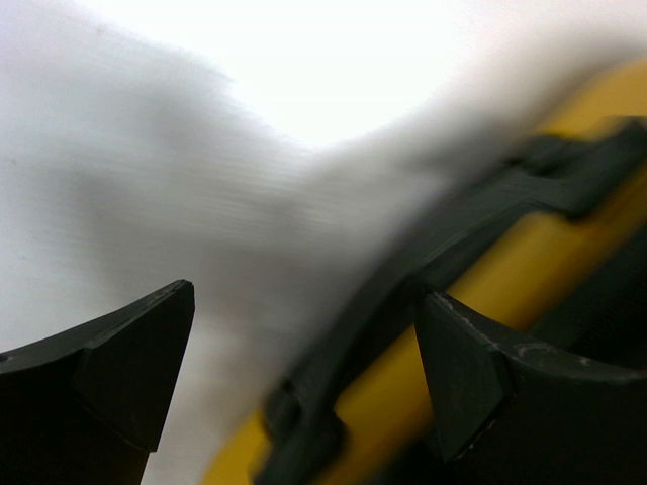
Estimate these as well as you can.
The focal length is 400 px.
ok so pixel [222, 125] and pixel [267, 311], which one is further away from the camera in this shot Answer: pixel [267, 311]
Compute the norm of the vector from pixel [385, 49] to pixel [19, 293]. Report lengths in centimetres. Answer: 21.9cm
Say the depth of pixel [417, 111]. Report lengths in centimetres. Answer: 21.3cm
